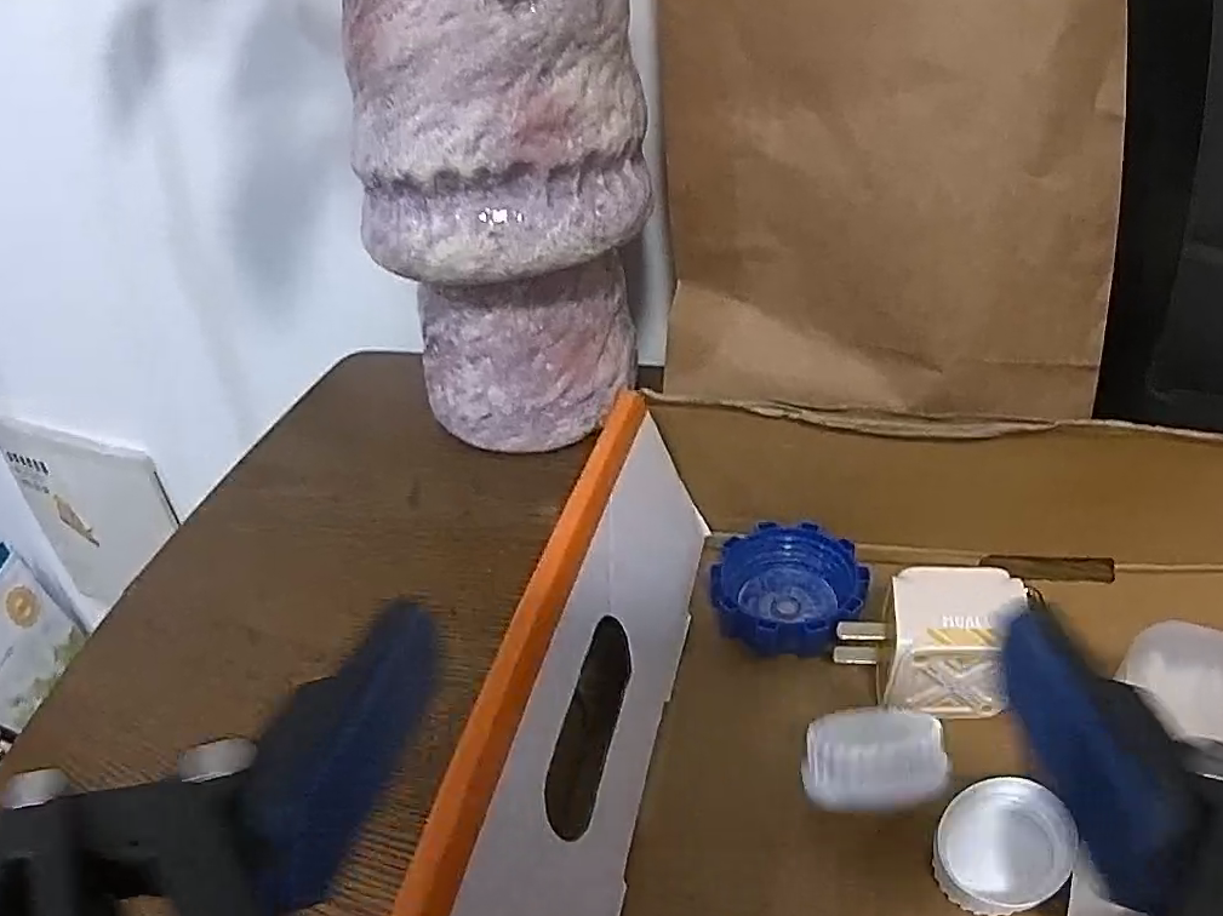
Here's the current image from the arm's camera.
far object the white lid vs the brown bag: The brown bag
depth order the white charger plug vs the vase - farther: The vase
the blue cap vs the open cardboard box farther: The blue cap
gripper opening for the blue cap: 5 cm
